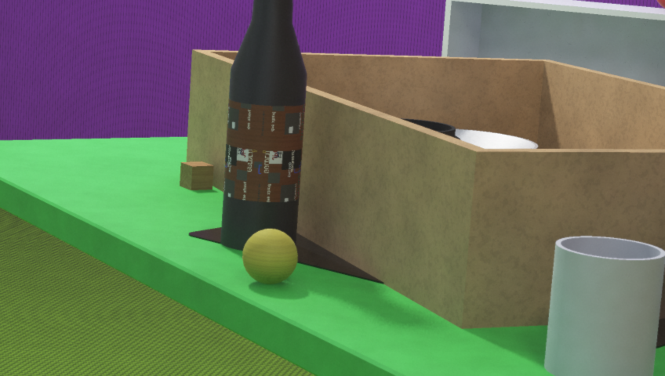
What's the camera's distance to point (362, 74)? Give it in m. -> 1.71 m
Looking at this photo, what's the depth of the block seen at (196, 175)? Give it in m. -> 1.56 m
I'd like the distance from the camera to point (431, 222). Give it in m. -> 1.17 m
